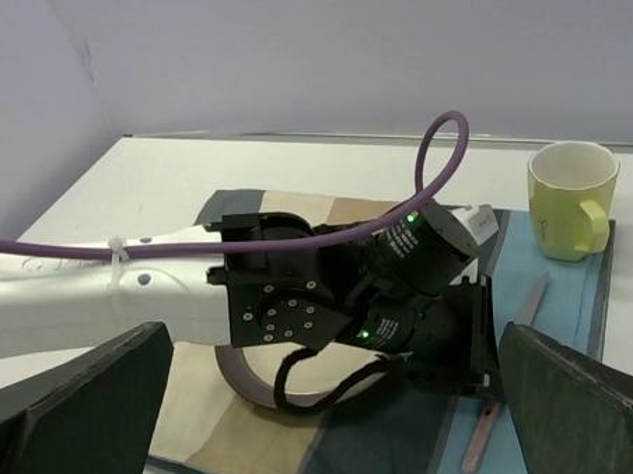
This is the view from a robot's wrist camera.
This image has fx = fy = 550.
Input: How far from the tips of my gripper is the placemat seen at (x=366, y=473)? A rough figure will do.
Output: Right now, the placemat is 37 centimeters from the gripper tips.
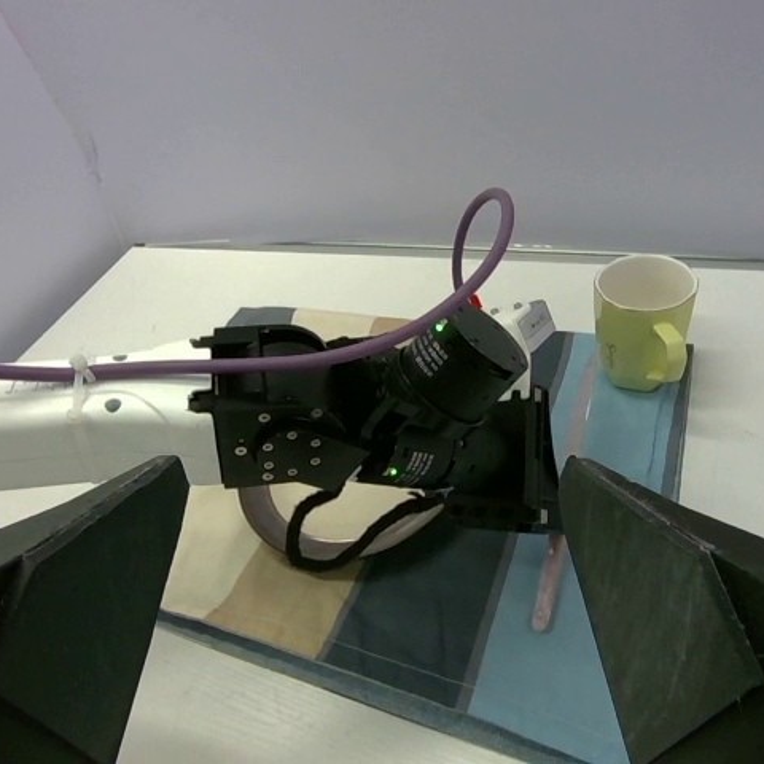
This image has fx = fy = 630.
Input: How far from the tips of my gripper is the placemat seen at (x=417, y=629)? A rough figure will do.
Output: Right now, the placemat is 37 centimeters from the gripper tips.
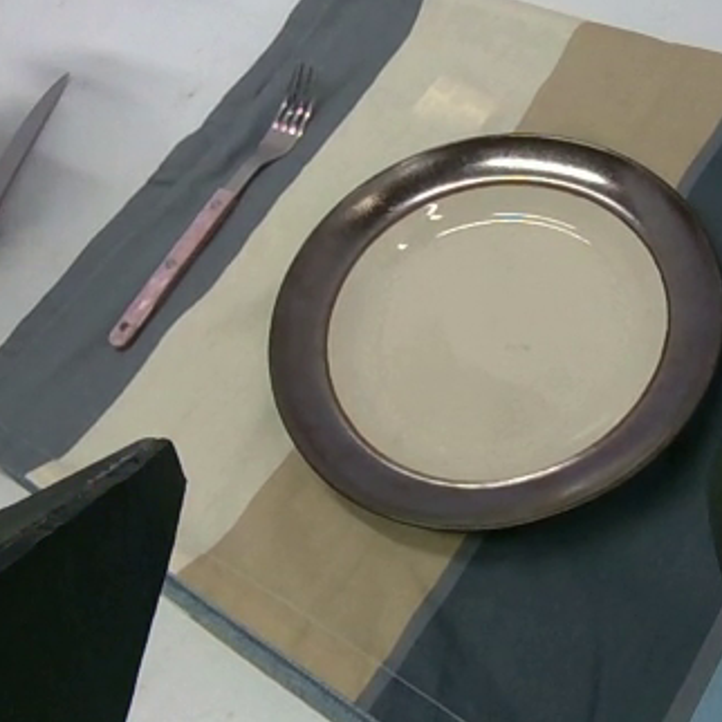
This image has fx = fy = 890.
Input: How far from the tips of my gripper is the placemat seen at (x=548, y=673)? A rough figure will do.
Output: Right now, the placemat is 25 centimeters from the gripper tips.
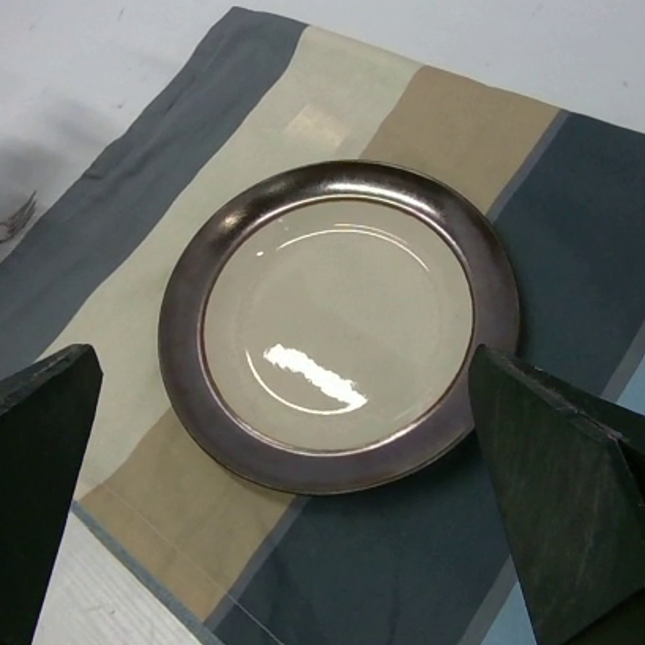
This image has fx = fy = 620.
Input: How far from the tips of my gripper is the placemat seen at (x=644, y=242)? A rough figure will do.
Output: Right now, the placemat is 32 centimeters from the gripper tips.
